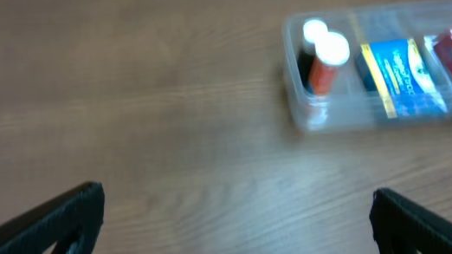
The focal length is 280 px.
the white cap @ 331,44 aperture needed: 1.3 in
